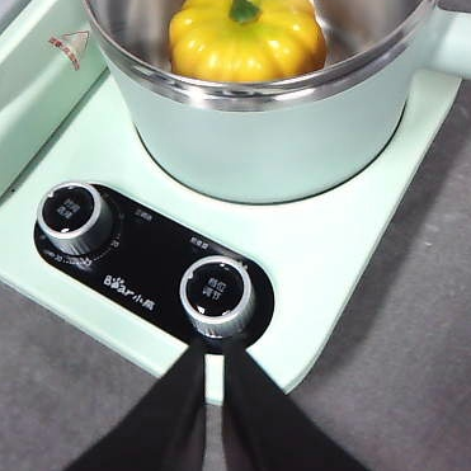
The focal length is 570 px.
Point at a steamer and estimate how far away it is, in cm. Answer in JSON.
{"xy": [285, 128], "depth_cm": 23.4}
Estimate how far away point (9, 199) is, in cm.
31.3
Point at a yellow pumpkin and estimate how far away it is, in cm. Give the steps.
Pixel: (246, 26)
Endpoints: (169, 24), (318, 24)
Apparent size = 318 - 169 = 149 px
True size ≈ 7.4 cm
Depth = focal length × true size / apparent size = 570 × 7.4 / 149 = 28.3 cm
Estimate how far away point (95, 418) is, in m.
0.311
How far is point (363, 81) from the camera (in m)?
0.222
